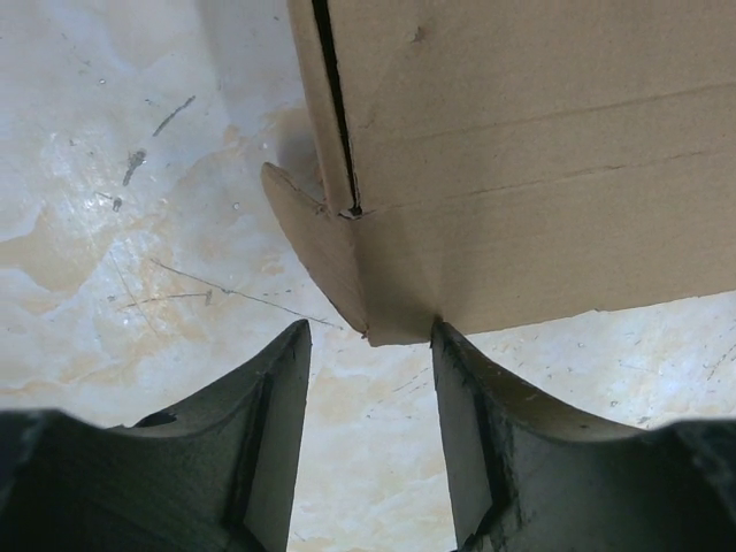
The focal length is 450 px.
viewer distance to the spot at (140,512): 5.0cm
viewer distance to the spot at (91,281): 16.9cm
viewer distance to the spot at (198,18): 14.1cm
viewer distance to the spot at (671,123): 11.6cm
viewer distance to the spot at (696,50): 10.8cm
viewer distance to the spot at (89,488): 4.1cm
